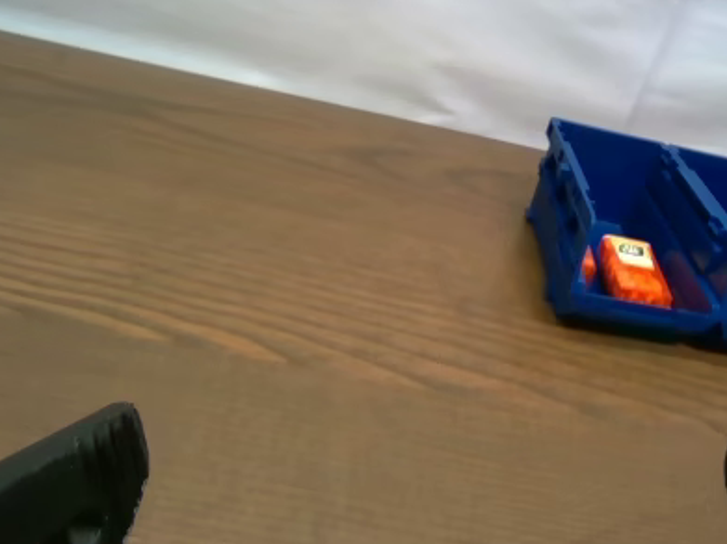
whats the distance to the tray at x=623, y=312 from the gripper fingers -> approx. 30.4 centimetres
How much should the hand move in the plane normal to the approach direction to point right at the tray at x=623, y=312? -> right by 10.8 centimetres; down by 14.2 centimetres
